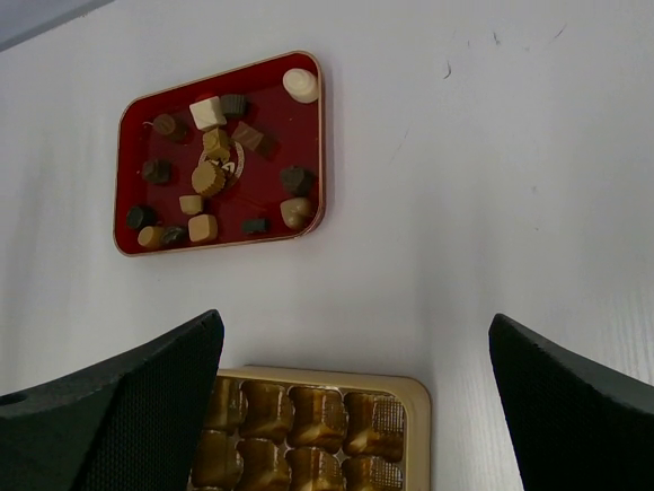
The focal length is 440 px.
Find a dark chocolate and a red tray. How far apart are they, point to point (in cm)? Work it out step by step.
Dark chocolate: pixel (259, 225), depth ≈ 38.8 cm
Red tray: pixel (294, 123), depth ≈ 39.7 cm
Offset in the image plane ≈ 9.7 cm
Depth offset = 39.7 - 38.8 = 0.9 cm
Distance = sqrt(offset in the image plane^2 + depth offset^2) = sqrt(9.7^2 + 0.9^2) = 9.7 cm
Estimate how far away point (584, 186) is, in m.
0.301
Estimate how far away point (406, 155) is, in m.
0.354
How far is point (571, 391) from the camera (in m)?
0.092
